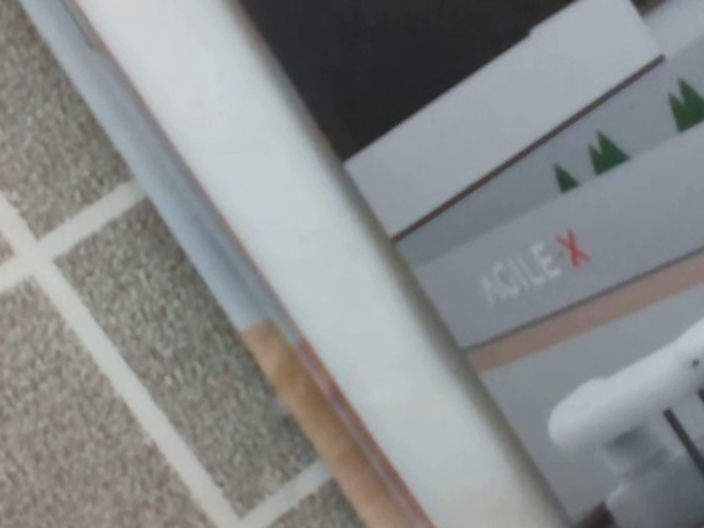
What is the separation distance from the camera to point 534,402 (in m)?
0.13

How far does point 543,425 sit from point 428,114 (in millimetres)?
40

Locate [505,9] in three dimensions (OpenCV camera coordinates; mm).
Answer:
(18, -30, 132)

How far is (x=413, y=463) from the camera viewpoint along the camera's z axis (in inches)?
4.92

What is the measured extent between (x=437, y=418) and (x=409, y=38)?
45 mm

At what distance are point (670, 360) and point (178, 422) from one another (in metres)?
0.06

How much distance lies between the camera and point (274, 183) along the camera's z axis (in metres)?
0.12

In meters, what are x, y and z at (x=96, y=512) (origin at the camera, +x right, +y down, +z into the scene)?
(-0.029, 0.029, 0.123)

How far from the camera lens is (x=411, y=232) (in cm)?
13.2

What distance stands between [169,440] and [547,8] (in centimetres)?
6.7

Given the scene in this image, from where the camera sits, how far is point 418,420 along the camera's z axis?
0.412 ft

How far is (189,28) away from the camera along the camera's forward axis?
12.2 centimetres

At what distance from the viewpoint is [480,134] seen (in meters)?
0.13

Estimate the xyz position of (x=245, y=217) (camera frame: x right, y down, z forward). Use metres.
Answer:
(-0.012, -0.005, 0.122)

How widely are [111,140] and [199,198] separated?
0.01 metres

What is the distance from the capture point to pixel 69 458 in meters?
0.12

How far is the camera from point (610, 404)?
131 mm
